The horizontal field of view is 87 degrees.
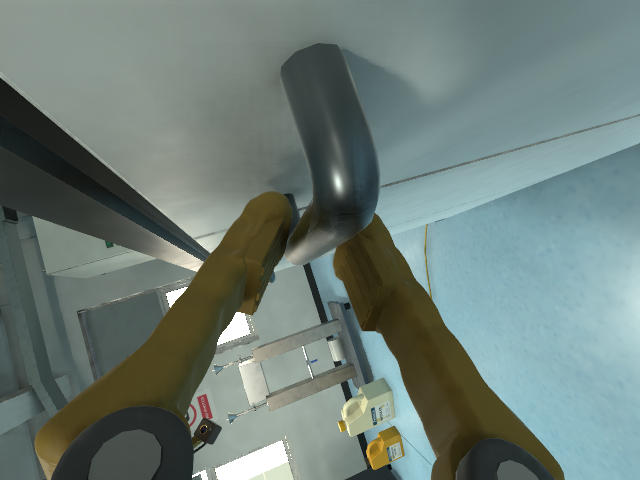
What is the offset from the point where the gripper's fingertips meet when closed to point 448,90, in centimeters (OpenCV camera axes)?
(4.1, -4.3, -3.3)

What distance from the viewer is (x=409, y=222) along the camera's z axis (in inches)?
28.20

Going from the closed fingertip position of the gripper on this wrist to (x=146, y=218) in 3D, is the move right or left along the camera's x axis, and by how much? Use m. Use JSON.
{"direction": "left", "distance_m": 0.065}

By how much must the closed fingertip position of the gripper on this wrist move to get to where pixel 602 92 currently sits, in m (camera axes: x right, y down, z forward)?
(0.139, -0.068, 0.028)

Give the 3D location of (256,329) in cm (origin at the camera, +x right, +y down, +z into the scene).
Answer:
(-82.2, 115.8, 439.4)

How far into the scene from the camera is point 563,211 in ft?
2.77

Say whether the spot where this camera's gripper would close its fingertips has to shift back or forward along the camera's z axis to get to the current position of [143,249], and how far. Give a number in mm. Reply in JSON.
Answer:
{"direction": "forward", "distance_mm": 36}

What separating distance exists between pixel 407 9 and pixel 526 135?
0.18 metres

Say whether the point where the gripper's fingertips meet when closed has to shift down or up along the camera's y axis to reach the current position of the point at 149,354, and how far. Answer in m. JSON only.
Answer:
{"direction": "down", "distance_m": 0.025}

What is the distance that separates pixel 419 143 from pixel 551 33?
6.5 centimetres

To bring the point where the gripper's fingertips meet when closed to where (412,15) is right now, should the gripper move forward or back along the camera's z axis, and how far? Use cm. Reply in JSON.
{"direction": "back", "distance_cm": 7.2}

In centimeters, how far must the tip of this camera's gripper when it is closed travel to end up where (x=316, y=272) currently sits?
412.4

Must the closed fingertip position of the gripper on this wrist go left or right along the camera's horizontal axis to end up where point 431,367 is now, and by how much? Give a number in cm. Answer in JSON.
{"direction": "right", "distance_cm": 3.0}

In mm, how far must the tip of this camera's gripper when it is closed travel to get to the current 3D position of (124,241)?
82

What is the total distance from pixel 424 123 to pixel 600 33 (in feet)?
0.17

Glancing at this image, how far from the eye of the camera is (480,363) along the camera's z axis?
138.1cm

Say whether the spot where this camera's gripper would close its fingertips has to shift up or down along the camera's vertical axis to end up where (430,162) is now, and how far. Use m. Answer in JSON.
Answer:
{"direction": "up", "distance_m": 0.042}

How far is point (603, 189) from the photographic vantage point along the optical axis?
29.10 inches

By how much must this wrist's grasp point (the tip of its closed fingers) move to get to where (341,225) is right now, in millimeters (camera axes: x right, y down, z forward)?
(7, 0, -66)

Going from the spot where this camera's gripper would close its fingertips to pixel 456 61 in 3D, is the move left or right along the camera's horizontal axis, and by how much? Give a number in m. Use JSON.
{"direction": "right", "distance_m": 0.037}
